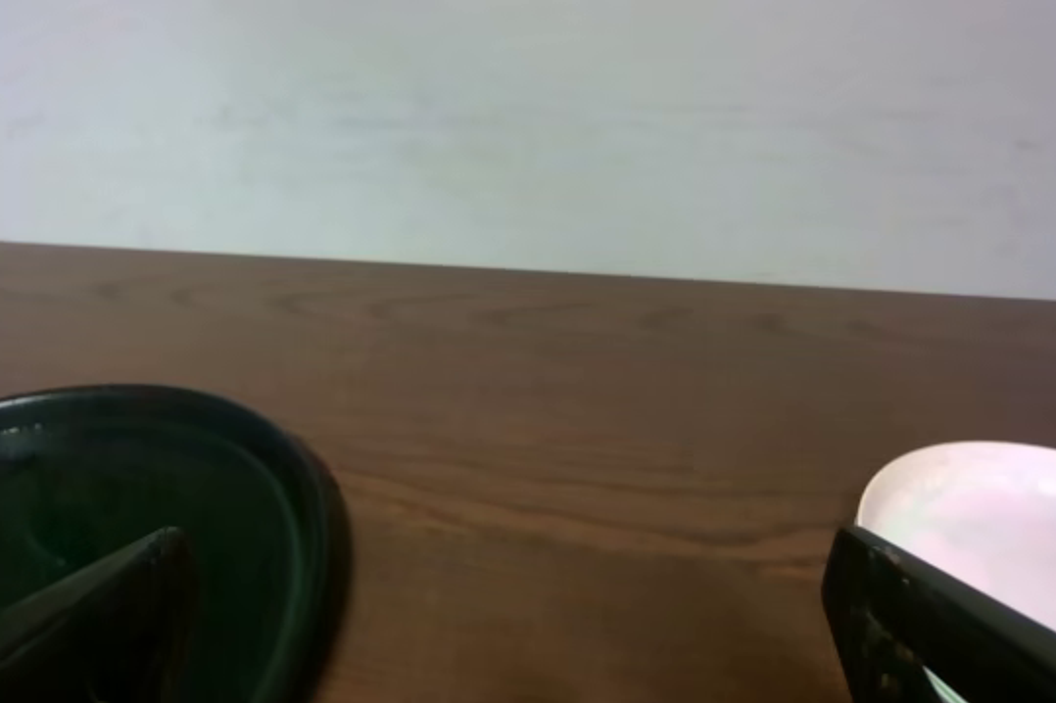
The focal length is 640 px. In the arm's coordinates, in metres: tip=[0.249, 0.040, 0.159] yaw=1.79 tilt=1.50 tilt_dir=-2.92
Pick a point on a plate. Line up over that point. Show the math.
Plate: pixel (1027, 527)
Going straight down, the gripper lands: below the picture
Offset right in the picture ≈ 0.241 m
Offset up in the picture ≈ 0.158 m
Picture right, in the arm's axes = (cos(yaw), sin(yaw)) = (cos(1.79), sin(1.79)) = (-0.217, 0.976)
Picture up, in the arm's axes = (-sin(yaw), cos(yaw)) = (-0.976, -0.217)
Move = offset right × picture right + offset up × picture up = 0.241 × (-0.217, 0.976) + 0.158 × (-0.976, -0.217) = (-0.207, 0.201) m
New position = tip + move = (0.249, 0.040) + (-0.207, 0.201) = (0.042, 0.241) m
Distance to move = √((-0.207)² + 0.201²) = 0.289 m
Lined up to begin with (within 0.02 m)? 0.289 ≥ 0.02, so no
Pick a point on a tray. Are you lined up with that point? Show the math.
Tray: pixel (251, 488)
Going straight down, the gripper lands: below the picture
Offset right in the picture ≈ -0.153 m
Offset up in the picture ≈ 0.212 m
Picture right, in the arm's axes = (cos(yaw), sin(yaw)) = (cos(1.79), sin(1.79)) = (-0.217, 0.976)
Picture up, in the arm's axes = (-sin(yaw), cos(yaw)) = (-0.976, -0.217)
Move = offset right × picture right + offset up × picture up = -0.153 × (-0.217, 0.976) + 0.212 × (-0.976, -0.217) = (-0.174, -0.195) m
New position = tip + move = (0.249, 0.040) + (-0.174, -0.195) = (0.075, -0.155) m
Distance to move = √((-0.174)² + (-0.195)²) = 0.261 m
Lined up (within 0.02 m)? 0.261 ≥ 0.02, so no
